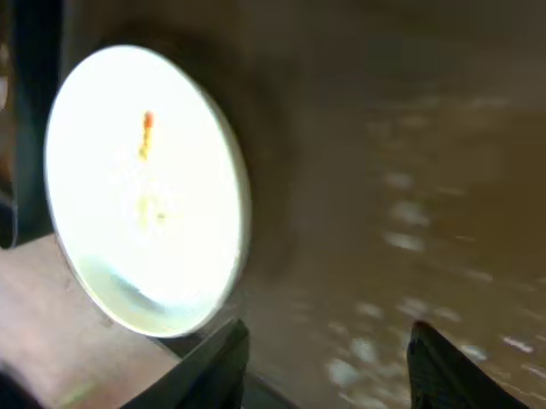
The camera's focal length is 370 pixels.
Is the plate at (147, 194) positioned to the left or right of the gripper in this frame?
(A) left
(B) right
(A) left
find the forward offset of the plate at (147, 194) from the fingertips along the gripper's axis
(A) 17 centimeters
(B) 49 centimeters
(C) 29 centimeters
(A) 17 centimeters
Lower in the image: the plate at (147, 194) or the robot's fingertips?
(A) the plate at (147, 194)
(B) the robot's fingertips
(B) the robot's fingertips
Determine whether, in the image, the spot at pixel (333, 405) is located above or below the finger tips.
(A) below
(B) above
(A) below
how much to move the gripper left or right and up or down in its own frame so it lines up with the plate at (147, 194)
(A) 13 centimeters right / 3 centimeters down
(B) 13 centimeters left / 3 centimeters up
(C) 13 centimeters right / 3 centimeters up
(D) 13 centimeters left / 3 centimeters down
(D) 13 centimeters left / 3 centimeters down
